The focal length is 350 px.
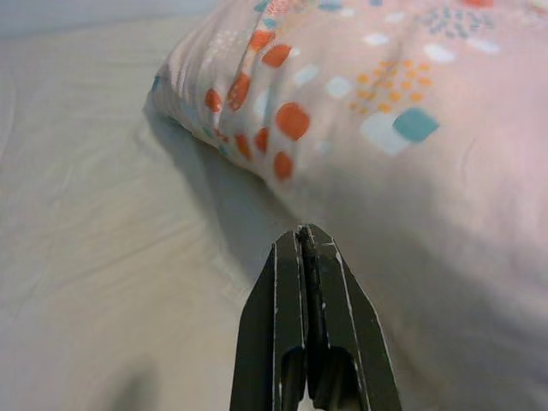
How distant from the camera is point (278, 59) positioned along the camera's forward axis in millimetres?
320

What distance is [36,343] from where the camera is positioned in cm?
29.4

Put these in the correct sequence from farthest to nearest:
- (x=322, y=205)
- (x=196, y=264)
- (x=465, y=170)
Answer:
(x=196, y=264), (x=322, y=205), (x=465, y=170)

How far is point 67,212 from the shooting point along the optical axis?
1.277 feet

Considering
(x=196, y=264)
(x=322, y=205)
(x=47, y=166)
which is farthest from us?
(x=47, y=166)

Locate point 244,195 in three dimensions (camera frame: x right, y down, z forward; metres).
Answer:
(-0.036, -0.011, 0.392)

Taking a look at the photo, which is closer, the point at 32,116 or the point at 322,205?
the point at 322,205

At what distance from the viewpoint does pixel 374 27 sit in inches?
11.59

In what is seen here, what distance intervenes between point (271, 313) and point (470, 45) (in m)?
0.276

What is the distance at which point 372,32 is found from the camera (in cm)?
29.1

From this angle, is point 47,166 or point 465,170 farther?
point 47,166

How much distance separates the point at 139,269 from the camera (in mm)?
339

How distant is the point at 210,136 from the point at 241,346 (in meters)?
0.341

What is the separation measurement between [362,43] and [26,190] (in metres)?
0.406

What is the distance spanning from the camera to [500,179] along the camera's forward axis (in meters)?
0.172

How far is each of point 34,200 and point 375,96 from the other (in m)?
0.391

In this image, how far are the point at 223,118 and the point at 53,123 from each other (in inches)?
12.25

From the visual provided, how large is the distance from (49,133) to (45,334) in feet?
1.021

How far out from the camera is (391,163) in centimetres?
20.8

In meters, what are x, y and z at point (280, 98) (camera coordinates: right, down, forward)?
(0.003, -0.091, 0.294)

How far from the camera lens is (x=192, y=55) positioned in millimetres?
395

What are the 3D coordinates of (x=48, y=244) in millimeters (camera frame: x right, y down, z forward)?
(-237, 41, 361)

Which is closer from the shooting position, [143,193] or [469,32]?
[469,32]
